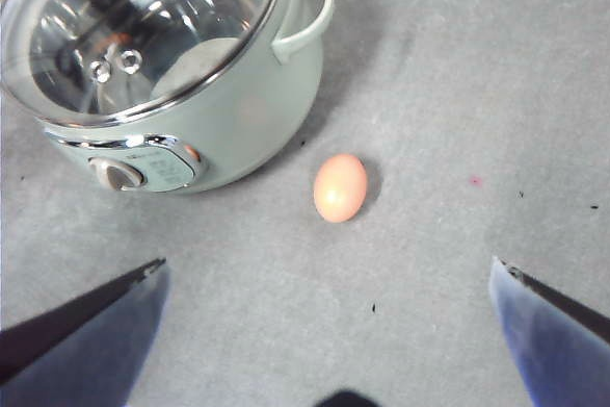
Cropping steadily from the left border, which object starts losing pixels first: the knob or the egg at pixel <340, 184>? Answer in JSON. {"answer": "the knob"}
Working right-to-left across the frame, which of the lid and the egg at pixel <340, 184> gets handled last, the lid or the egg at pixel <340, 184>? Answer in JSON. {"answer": "the lid"}
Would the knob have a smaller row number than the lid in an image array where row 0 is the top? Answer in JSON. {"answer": "no"}
